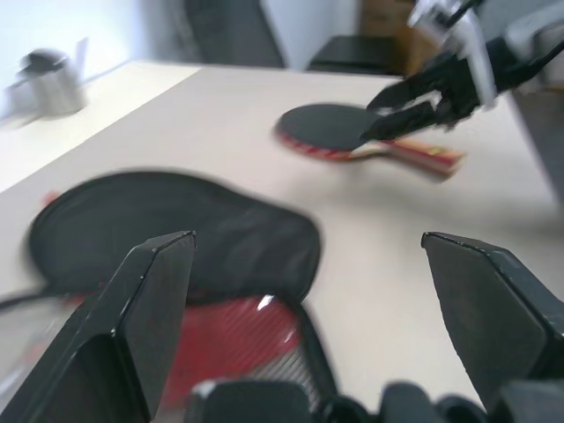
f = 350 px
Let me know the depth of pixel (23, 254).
33.6 centimetres
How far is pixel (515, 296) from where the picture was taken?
6.6 centimetres
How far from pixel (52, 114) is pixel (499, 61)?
73.6 centimetres
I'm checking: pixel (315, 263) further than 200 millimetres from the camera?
yep
